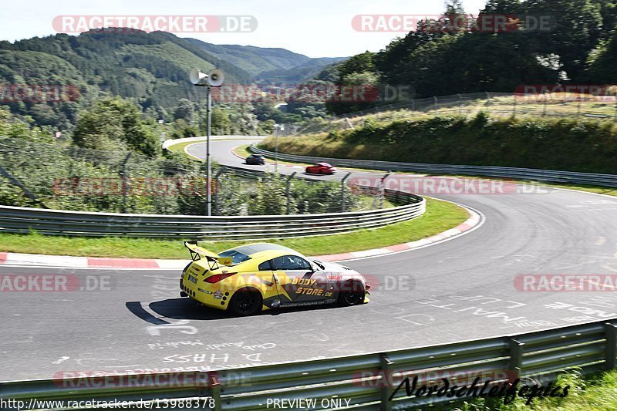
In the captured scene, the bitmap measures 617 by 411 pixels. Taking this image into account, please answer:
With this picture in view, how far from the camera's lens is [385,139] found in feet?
189

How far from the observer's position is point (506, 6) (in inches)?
3095

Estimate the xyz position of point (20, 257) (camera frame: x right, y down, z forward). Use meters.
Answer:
(-7.24, 1.32, 13.88)

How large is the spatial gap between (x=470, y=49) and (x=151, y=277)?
68.1 metres

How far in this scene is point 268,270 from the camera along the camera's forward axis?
11.3 meters

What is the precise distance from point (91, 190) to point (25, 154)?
229 cm

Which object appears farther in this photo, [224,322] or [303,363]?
[224,322]

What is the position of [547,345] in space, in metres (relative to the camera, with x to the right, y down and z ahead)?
(3.13, 1.83, 7.22)

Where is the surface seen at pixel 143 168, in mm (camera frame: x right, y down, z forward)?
(-5634, -1261, 18797)

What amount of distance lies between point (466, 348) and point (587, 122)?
43.7 meters

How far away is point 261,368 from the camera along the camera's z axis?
5543 mm

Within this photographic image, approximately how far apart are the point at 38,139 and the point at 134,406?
909 inches

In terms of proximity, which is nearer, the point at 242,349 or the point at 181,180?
the point at 242,349

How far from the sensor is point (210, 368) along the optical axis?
27.6 ft

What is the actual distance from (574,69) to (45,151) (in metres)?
68.5

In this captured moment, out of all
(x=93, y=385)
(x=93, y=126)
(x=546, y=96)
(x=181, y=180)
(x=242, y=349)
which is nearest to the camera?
(x=93, y=385)

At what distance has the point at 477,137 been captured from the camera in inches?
1983

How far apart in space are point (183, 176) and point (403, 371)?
14894 mm

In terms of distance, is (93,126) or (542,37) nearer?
(93,126)

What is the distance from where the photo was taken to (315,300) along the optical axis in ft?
39.3

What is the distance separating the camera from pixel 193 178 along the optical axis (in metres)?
19.9

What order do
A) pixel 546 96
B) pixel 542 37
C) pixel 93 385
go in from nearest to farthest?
pixel 93 385, pixel 546 96, pixel 542 37

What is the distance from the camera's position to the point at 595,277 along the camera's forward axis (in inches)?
610
